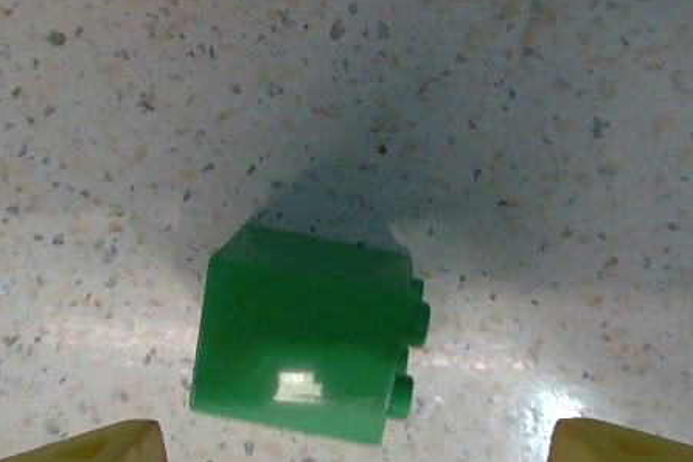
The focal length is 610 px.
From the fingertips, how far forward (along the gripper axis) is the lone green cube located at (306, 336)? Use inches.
0.9in
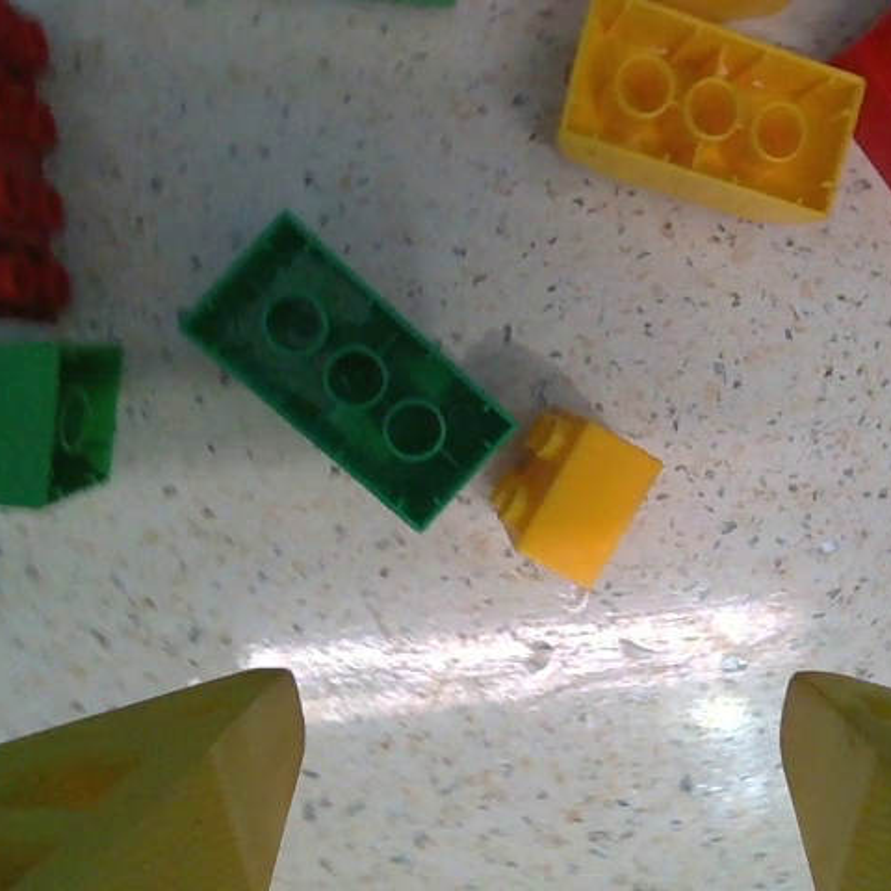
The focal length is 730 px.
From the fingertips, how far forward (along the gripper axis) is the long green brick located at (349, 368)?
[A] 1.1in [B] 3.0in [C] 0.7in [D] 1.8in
[B] 3.0in
